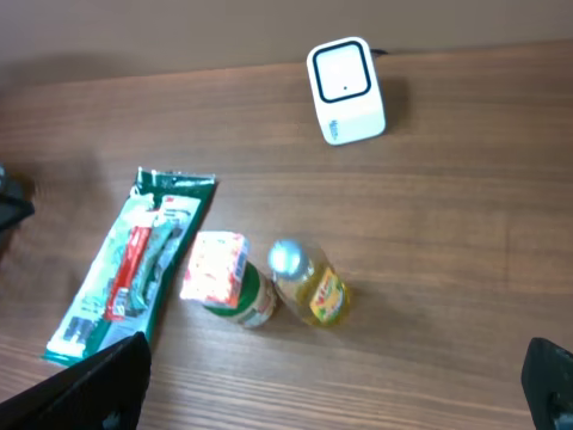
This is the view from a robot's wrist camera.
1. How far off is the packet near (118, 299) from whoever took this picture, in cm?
roughly 47.1cm
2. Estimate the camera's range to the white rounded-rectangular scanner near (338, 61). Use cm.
roughly 54.0cm
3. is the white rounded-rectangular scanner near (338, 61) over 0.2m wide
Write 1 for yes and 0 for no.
0
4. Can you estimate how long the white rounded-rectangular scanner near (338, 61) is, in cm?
roughly 14.2cm
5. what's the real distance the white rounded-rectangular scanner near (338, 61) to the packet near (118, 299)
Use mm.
roughly 422mm
